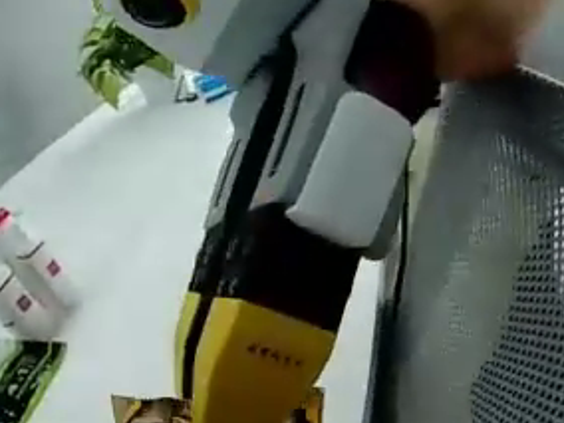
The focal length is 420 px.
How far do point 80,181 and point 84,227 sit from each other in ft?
0.824

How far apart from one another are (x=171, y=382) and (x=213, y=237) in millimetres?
185

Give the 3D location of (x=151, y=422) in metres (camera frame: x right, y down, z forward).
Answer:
(-0.033, 0.055, 0.097)

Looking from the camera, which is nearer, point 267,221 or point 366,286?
point 267,221

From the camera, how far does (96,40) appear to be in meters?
1.004

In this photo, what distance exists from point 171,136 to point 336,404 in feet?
2.170

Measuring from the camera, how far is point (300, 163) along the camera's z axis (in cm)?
9.1

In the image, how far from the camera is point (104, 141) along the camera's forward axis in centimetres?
99.5

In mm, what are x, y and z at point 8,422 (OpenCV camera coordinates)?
(-232, 179, 272)

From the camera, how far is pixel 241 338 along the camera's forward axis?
8.6 cm

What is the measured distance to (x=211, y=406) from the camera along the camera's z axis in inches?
3.45

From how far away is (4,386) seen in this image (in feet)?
1.019

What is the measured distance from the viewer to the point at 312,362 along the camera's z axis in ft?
0.297

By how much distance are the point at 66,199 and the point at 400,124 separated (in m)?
0.759

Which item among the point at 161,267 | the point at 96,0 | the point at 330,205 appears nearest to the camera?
the point at 330,205

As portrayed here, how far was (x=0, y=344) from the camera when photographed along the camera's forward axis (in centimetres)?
37.5

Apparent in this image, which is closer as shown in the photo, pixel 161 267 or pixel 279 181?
pixel 279 181

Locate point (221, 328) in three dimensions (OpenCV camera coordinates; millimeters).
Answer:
(-13, 26, 89)

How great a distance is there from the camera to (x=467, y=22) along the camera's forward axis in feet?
0.392

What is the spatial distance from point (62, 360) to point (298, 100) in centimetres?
34.2

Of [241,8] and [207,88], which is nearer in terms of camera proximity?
[241,8]

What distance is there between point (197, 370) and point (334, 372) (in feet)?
0.555

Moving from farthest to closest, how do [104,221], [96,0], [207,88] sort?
[96,0] → [207,88] → [104,221]
